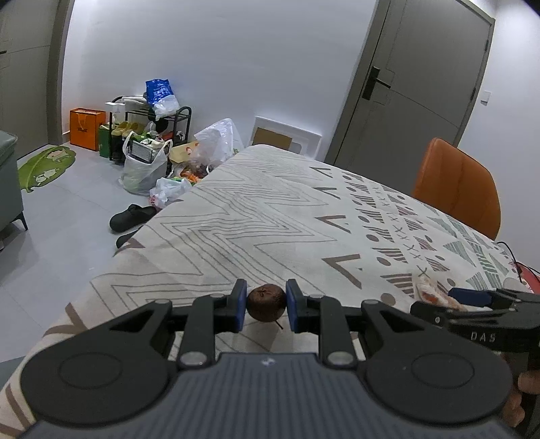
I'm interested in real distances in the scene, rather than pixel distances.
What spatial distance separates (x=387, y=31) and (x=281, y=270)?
171.2cm

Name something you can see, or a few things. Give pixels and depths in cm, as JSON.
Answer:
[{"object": "shoe rack", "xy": [149, 128], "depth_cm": 154.7}, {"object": "small round dark brown fruit", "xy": [266, 302], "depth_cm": 12.5}, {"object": "patterned tablecloth", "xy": [270, 215], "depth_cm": 27.1}, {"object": "door", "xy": [415, 84], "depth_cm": 123.7}, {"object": "orange chair", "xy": [459, 188], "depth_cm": 68.7}]

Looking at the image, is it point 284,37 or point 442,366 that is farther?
point 284,37

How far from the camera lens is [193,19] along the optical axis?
48.68 inches

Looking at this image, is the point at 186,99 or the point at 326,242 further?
the point at 186,99

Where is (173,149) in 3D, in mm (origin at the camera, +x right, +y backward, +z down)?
(-612, -1505, -495)

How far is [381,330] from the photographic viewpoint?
71 mm

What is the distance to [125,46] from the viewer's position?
1.357 meters

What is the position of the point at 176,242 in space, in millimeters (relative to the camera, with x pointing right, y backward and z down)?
(-77, -203, 14)

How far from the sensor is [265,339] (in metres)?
0.154

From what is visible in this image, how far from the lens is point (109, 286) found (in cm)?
14.7

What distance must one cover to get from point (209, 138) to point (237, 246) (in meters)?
1.419

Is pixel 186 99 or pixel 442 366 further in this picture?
pixel 186 99

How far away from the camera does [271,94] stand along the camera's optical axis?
148.3 centimetres

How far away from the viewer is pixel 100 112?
1.594 m

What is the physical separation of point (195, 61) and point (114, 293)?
1.772 meters

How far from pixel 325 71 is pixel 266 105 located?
1.495ft

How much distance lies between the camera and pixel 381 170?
1.599 m
